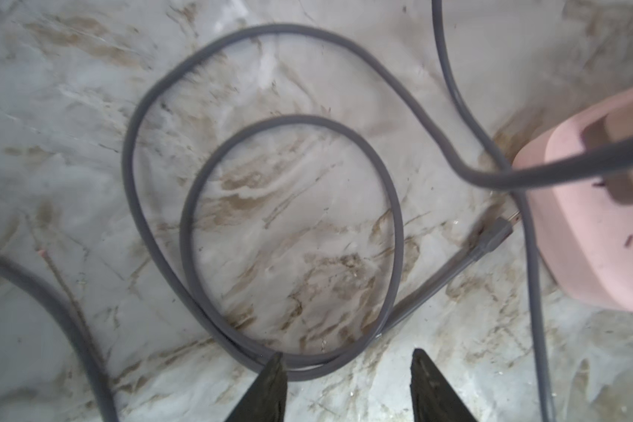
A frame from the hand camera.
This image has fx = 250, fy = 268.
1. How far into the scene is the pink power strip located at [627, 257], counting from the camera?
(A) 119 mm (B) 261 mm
(A) 119 mm
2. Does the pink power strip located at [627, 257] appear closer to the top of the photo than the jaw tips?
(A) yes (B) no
(A) yes
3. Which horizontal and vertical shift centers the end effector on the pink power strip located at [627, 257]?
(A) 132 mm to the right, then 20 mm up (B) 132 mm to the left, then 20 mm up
(A) 132 mm to the right, then 20 mm up
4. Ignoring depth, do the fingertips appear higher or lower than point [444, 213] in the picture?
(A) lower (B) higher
(A) lower
